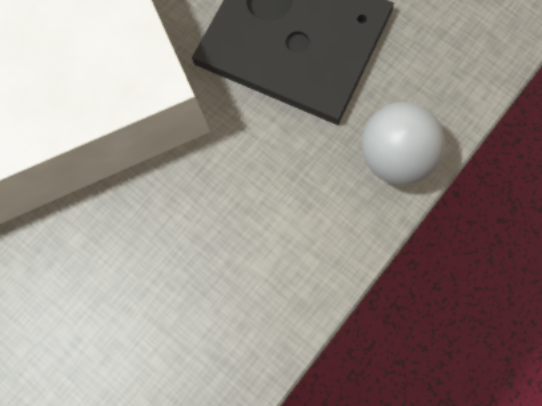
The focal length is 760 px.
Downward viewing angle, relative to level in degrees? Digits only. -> 76
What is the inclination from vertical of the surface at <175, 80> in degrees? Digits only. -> 90
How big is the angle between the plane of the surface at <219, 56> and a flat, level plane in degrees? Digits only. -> 0
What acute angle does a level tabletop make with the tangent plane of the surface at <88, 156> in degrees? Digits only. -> 90
